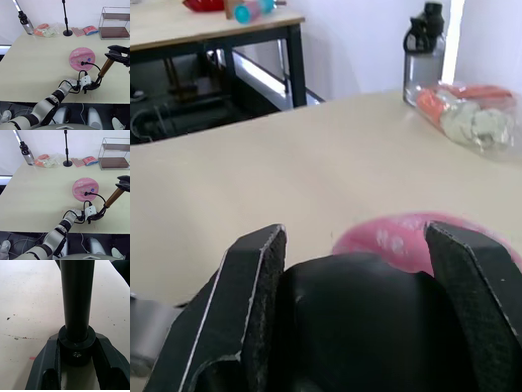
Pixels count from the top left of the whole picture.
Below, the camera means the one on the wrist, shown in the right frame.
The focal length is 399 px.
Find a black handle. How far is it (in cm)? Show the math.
Pixel: (362, 360)
Endpoints: (276, 355), (468, 355)
Size in pixels = 468 - 276 = 192 px
Actual size ≈ 3.4 cm
Depth = focal length × actual size / size in pixels = 399 × 3.4 / 192 = 7.1 cm
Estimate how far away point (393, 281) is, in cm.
7.9
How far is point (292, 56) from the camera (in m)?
1.456
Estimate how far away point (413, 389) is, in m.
0.064
